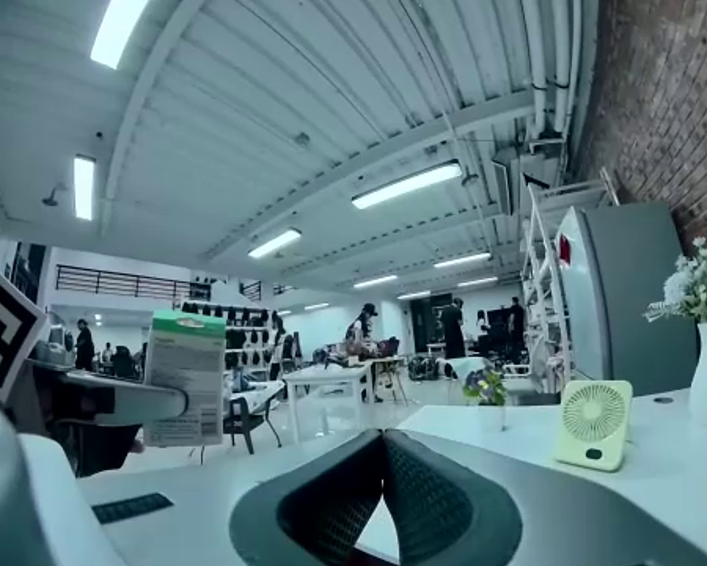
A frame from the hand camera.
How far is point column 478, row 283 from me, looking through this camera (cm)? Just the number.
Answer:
407
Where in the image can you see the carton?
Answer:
column 187, row 379
